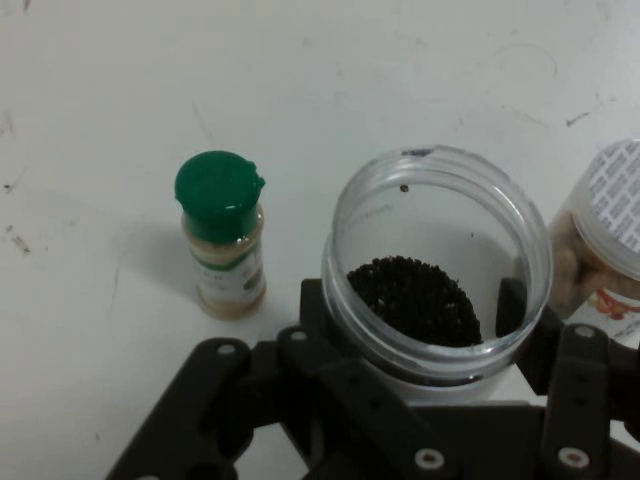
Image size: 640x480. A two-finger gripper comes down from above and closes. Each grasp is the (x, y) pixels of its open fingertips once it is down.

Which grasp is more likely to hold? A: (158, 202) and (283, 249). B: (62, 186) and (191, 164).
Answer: A

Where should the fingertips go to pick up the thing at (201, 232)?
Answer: [[159, 232], [289, 211]]

